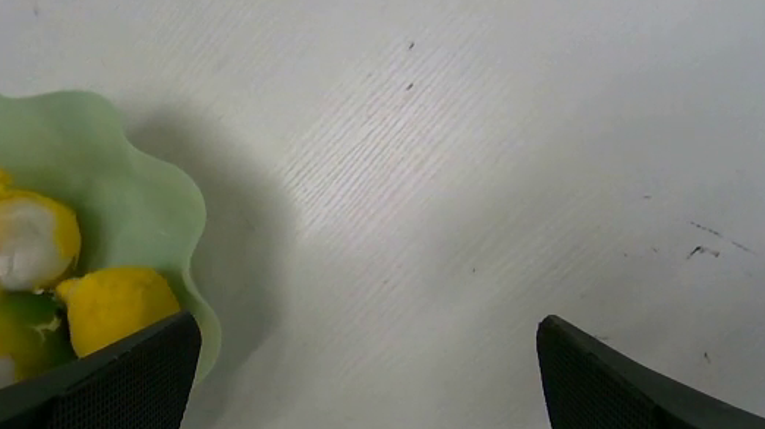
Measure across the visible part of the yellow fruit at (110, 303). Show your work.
True size ≈ 5.8 cm
Edge pixels: (68, 321), (164, 281)
Apparent size = sqrt((164 - 68)^2 + (321 - 281)^2) = 104 px
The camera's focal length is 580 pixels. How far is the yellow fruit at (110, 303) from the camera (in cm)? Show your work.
Distance = focal length * true size / apparent size = 580 * 5.8 / 104 = 32.3 cm
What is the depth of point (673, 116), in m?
0.29
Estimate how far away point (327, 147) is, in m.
0.33
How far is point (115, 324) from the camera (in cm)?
31.7
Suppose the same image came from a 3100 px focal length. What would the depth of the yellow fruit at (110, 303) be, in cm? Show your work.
Distance = focal length * true size / apparent size = 3100 * 5.8 / 104 = 172.9 cm
